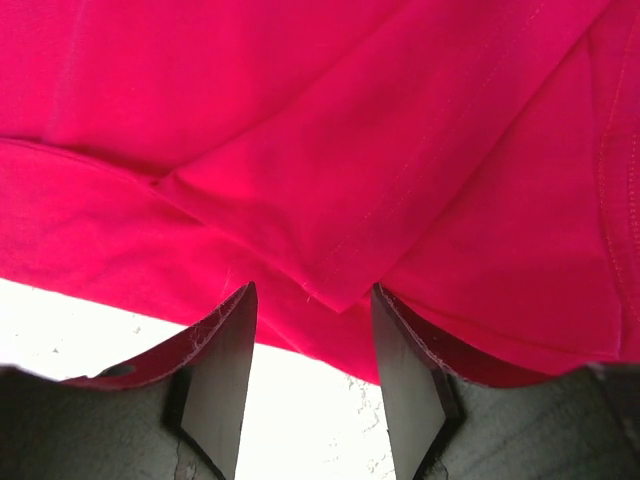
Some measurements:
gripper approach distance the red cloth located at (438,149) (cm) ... 4.5
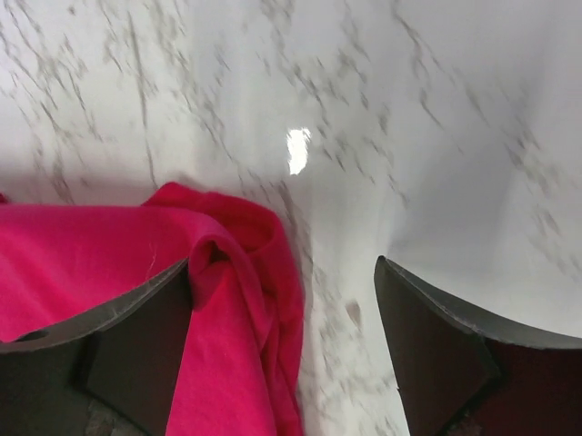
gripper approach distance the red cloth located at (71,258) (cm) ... 1.3
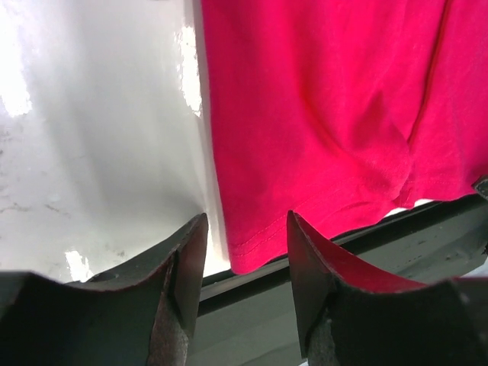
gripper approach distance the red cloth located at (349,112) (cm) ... 4.0
